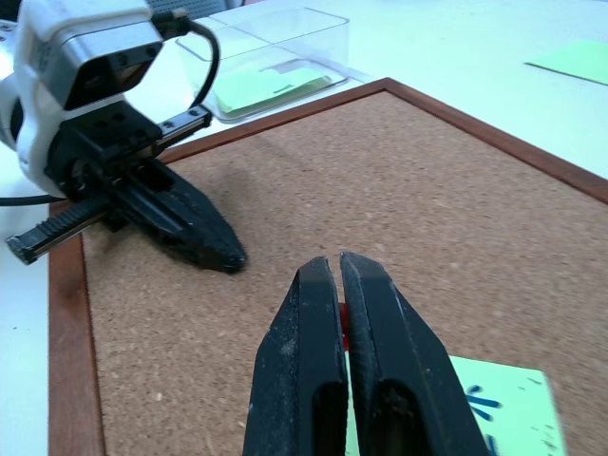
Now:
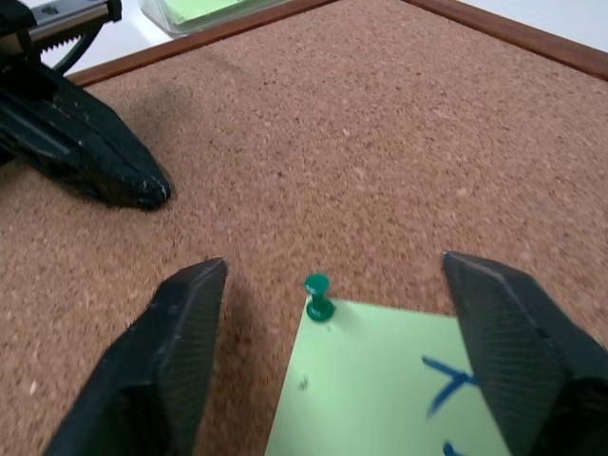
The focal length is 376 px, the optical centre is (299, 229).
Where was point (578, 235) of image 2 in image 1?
[534, 299]
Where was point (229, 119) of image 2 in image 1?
[278, 200]
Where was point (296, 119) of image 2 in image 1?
[330, 202]
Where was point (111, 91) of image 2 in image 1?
[181, 171]
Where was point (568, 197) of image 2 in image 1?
[529, 271]
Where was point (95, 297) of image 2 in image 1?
[194, 335]
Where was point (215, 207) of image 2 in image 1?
[274, 270]
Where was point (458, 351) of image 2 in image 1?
hidden
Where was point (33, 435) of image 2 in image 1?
[165, 428]
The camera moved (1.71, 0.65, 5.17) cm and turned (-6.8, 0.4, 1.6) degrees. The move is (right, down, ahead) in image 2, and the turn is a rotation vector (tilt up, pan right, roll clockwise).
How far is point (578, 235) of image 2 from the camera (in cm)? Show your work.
Match in image 1: (534, 299)
Lens distortion: small
With the camera's turn undone = (534, 299) rotated by (6.8, -0.4, -1.6) degrees = (528, 247)
Shift in x = 528 - 578 = -50 px
Pixels from centre = 528 - 299 = 229 px
Depth = (focal length * move right - pixels from centre * move ahead) / shift = (376 * 1.71 - 229 * 5.17) / (-50) = (642.96 - 1183.93) / (-50) = -540.97 / (-50) = 10.8 cm
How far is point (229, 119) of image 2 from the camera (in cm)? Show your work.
Match in image 1: (278, 200)
Lens distortion: small
With the camera's turn undone = (278, 200) rotated by (6.8, -0.4, -1.6) degrees = (274, 155)
Shift in x = 274 - 229 = 45 px
Pixels from centre = 274 - 299 = -25 px
Depth = (focal length * move right - pixels from centre * move ahead) / shift = (376 * 1.71 - (-25) * 5.17) / 45 = (642.96 - (-129.25)) / 45 = 772.21 / 45 = 17.2 cm
